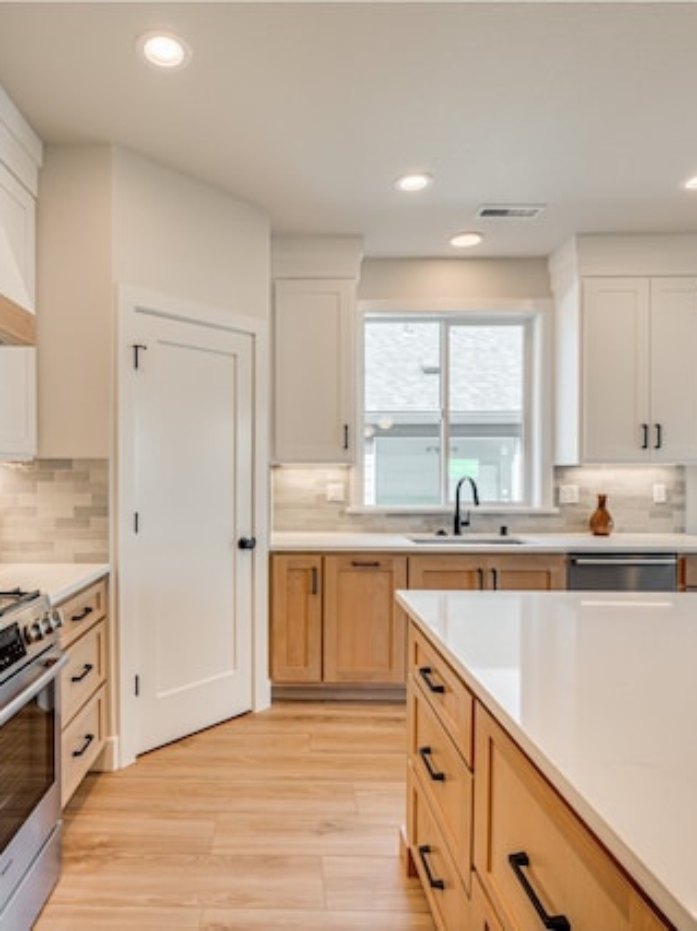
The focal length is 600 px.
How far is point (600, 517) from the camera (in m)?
3.715
